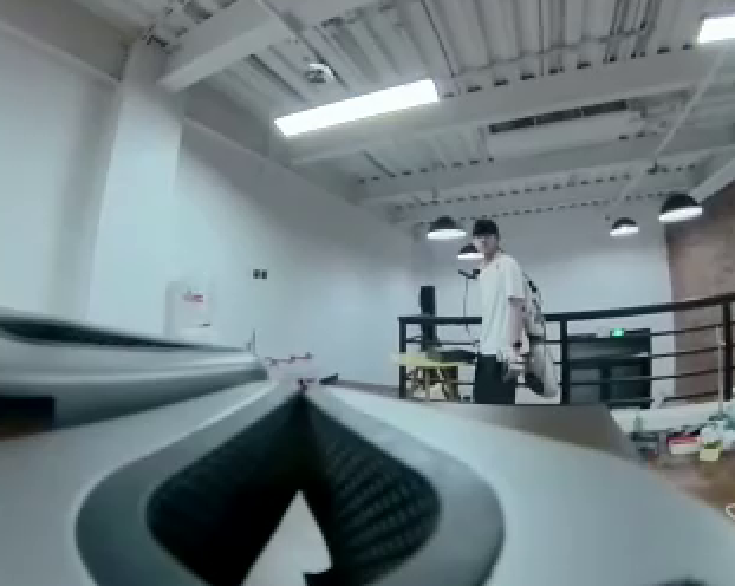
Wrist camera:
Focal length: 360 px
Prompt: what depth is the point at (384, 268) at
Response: 5979 mm.

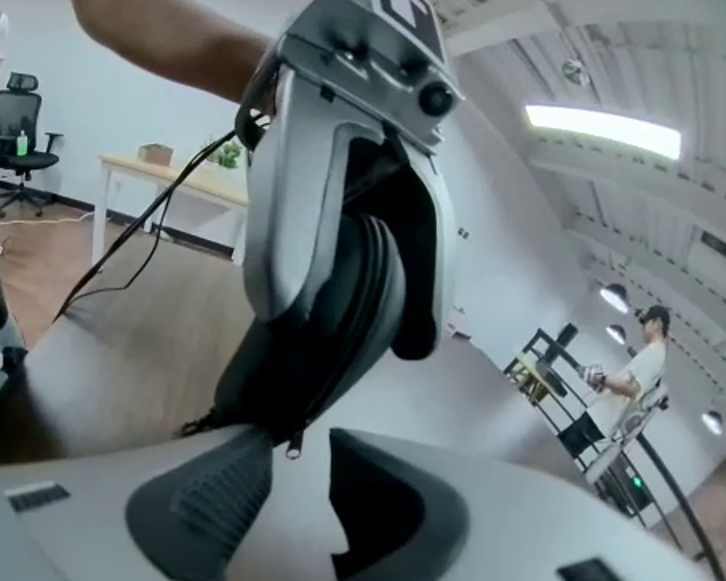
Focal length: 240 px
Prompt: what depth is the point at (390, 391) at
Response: 391 mm.

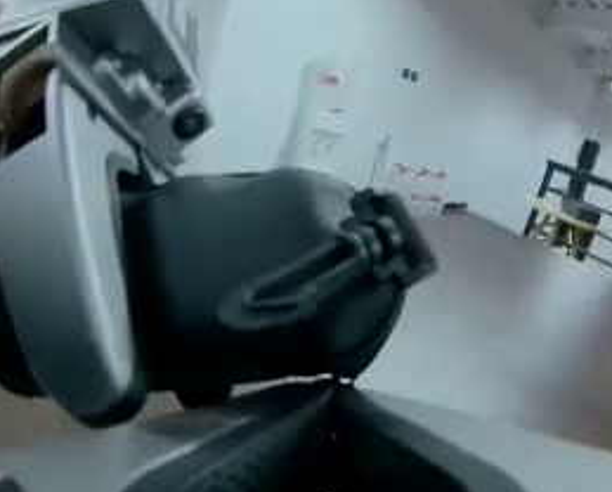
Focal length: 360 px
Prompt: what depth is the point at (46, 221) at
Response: 105 mm.

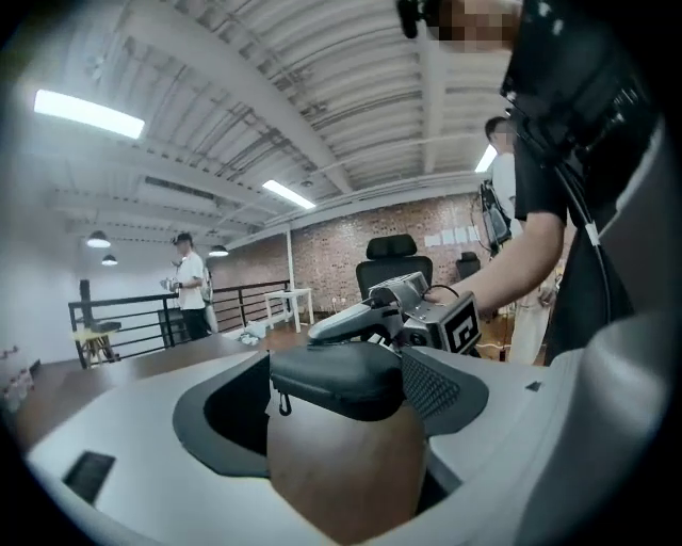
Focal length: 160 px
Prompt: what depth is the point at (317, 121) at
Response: 1693 mm.

